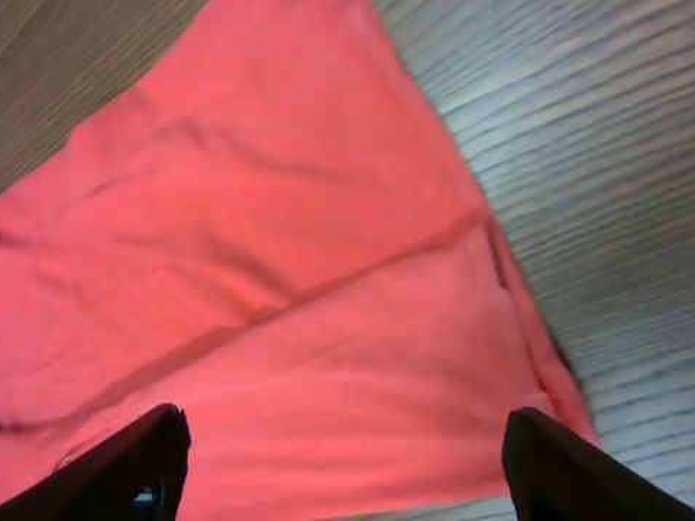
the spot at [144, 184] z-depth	344 millimetres
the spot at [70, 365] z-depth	418 millimetres
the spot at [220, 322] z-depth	342 millimetres
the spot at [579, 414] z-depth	255 millimetres
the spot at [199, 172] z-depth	323 millimetres
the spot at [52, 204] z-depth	385 millimetres
